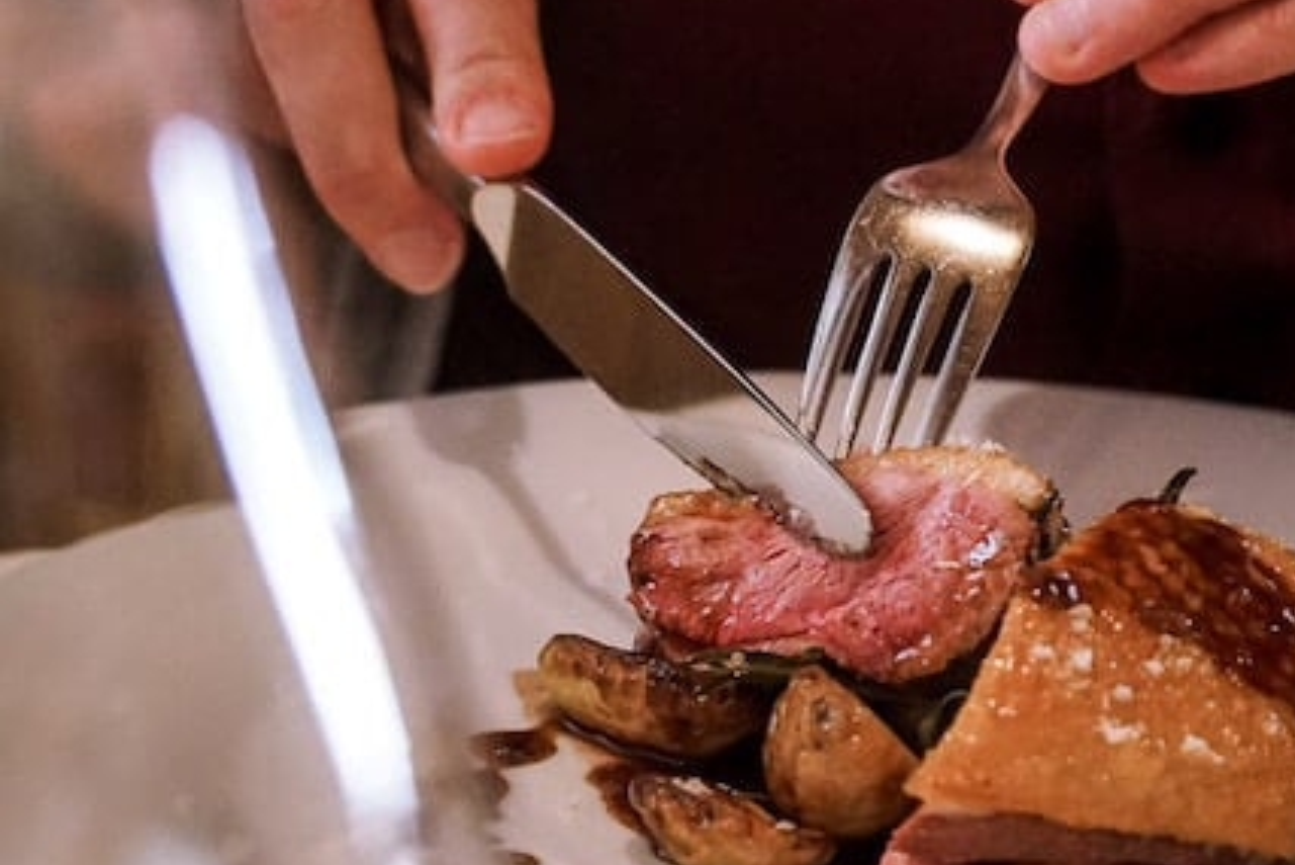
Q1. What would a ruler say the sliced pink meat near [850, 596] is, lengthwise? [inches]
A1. 2.9 inches

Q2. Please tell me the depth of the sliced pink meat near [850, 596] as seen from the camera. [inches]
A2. 26.0 inches

